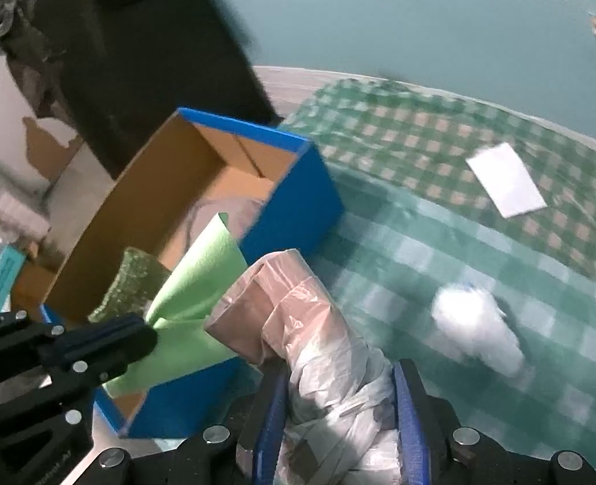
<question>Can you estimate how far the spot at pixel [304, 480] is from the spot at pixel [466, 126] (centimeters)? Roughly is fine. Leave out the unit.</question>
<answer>89</answer>
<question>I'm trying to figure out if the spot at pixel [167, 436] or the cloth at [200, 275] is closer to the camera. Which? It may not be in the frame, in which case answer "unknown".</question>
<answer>cloth at [200, 275]</answer>
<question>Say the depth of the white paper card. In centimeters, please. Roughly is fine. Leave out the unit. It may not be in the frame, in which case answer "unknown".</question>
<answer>68</answer>
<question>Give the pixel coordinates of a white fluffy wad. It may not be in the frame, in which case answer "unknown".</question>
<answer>[477, 327]</answer>
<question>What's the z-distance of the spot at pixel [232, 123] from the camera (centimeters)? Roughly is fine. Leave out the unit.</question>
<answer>37</answer>
